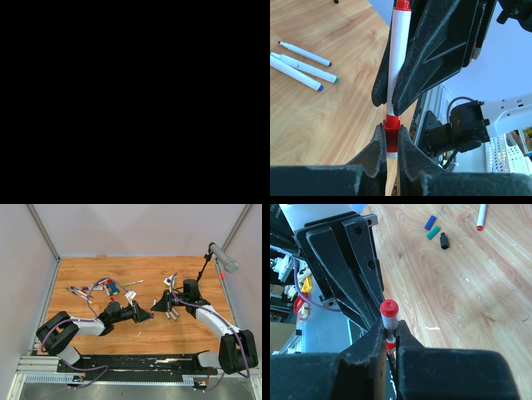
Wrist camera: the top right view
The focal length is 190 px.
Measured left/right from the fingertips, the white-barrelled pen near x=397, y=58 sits 0.1 inches to the right.
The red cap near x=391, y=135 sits 5.2 inches from the camera.
